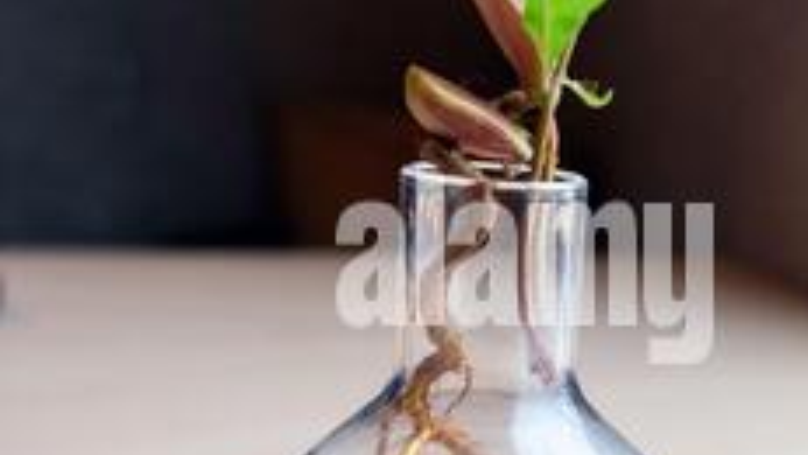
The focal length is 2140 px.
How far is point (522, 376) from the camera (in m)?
0.359
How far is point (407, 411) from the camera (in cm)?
35.8
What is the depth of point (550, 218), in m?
0.341
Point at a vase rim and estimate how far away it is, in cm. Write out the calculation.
Location: (501, 183)
Opposite edges: (404, 173), (585, 190)
Size in pixels = sqrt((585 - 404)^2 + (190 - 173)^2) = 182 px
True size ≈ 2.9 cm
Depth = focal length * true size / size in pixels = 2140 * 2.9 / 182 = 34.1 cm
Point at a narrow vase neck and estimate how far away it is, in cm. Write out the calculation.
Location: (494, 274)
Opposite edges: (477, 183), (515, 390)
Size in pixels = sqrt((515 - 477)^2 + (390 - 183)^2) = 210 px
True size ≈ 3.4 cm
Depth = focal length * true size / size in pixels = 2140 * 3.4 / 210 = 34.6 cm
